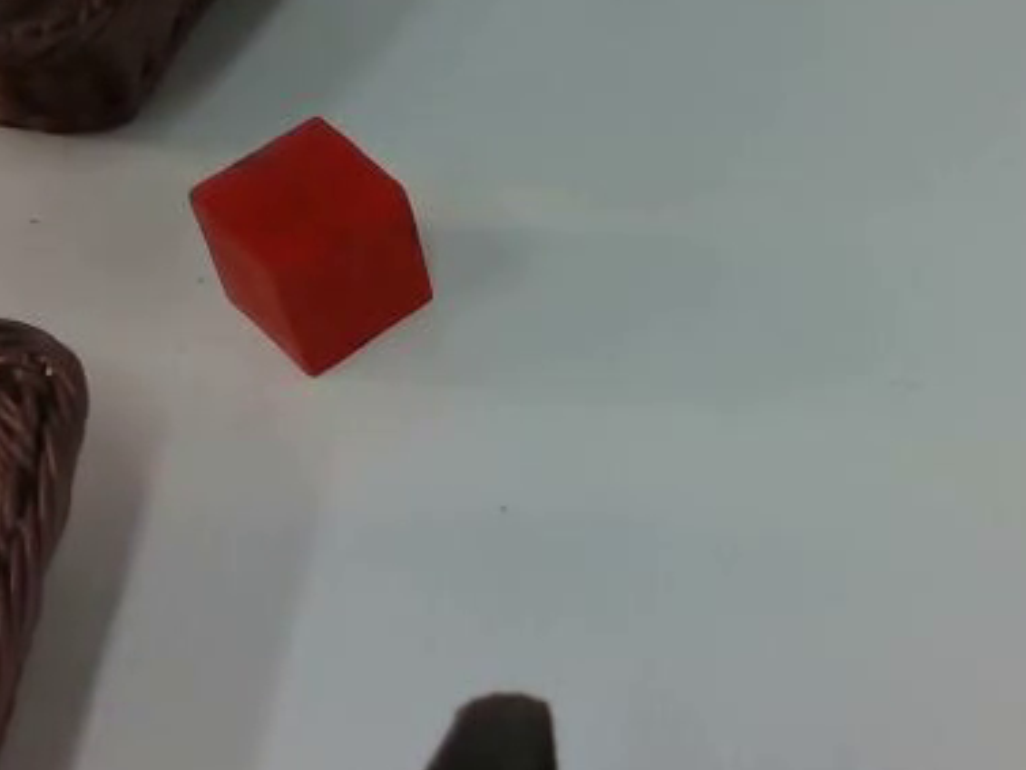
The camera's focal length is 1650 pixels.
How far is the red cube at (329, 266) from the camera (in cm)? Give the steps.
Real span ≈ 6.6 cm
Edges: (262, 150), (372, 338)
Span in pixels = √((372 - 262)² + (338 - 150)²) = 218 px
Depth = focal length · real span / span in pixels = 1650 · 6.6 / 218 = 50.0 cm
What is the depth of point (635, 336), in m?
0.511
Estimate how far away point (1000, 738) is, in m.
0.415
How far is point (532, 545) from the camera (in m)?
0.462
